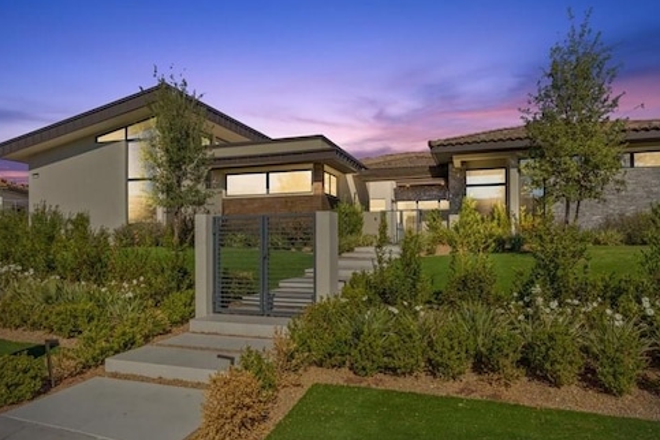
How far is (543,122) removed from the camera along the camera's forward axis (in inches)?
510

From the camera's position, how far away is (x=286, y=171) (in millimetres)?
20999

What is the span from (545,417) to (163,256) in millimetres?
8839

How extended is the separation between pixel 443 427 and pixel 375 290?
3.18m

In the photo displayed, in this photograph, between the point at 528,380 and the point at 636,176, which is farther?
the point at 636,176

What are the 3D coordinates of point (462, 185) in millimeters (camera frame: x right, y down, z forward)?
(5586, -1447, 19508)

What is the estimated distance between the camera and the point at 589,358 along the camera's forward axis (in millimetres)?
5588

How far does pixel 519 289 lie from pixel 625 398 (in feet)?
7.38

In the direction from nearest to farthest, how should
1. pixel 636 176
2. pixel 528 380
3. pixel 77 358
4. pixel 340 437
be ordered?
pixel 340 437 < pixel 528 380 < pixel 77 358 < pixel 636 176

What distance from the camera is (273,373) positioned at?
5372 millimetres

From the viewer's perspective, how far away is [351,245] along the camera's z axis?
15.4 meters

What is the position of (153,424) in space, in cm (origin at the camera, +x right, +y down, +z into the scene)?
(-184, 213, 474)

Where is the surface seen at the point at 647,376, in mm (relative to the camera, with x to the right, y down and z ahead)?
(3747, 1852, 5337)

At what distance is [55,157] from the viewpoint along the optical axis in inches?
921

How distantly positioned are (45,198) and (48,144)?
2.83 m

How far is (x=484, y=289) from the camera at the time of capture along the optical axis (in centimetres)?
704

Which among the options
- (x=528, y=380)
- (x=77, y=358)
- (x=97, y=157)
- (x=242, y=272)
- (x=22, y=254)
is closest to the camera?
(x=528, y=380)

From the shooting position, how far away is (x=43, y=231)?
12.9 metres

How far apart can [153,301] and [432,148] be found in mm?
12440

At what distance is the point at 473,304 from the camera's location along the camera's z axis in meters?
6.77

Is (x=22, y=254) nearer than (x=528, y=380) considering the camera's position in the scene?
No

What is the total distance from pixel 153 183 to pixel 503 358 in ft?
50.8

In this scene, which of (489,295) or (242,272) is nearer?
(489,295)
